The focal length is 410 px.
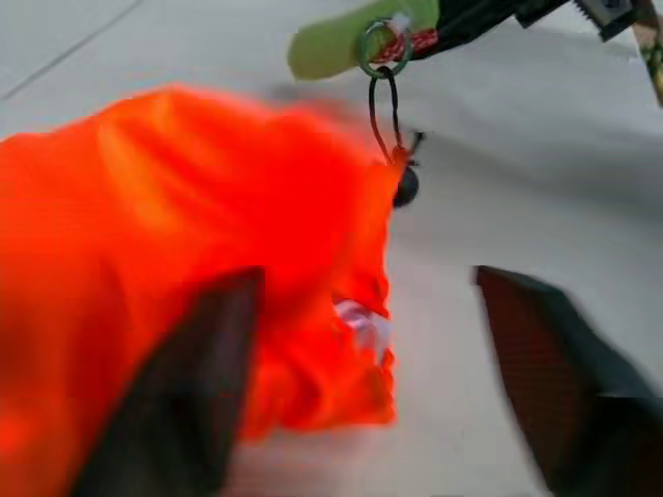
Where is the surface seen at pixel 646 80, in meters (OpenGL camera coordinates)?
(0.269, 0.147, -0.347)

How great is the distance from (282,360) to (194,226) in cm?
4.3

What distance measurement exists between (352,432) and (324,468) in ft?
0.05

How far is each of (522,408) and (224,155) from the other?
9.5cm

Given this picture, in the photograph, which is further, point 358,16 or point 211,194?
point 358,16

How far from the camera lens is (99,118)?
10.8 centimetres

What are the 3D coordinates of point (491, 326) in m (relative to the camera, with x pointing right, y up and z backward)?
(0.039, -0.019, -0.099)

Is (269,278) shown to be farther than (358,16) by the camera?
No

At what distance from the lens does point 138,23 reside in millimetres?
282

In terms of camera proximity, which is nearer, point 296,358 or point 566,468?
point 566,468

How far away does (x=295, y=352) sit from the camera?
0.11 metres

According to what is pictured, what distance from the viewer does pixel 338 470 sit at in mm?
132

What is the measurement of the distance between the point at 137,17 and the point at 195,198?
25.4 centimetres

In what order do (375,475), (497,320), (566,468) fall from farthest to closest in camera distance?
(375,475), (497,320), (566,468)

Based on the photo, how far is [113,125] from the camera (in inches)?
4.18

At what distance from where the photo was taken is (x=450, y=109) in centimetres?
26.7

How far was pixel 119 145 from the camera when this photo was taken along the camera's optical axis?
0.11 m

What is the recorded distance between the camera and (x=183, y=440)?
0.06 meters

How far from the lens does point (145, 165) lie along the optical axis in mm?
108

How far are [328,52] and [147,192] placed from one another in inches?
4.59

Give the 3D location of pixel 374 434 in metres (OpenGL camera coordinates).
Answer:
(0.014, -0.063, -0.140)

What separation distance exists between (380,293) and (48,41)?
0.27 meters

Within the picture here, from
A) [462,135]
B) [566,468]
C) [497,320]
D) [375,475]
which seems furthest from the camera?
[462,135]
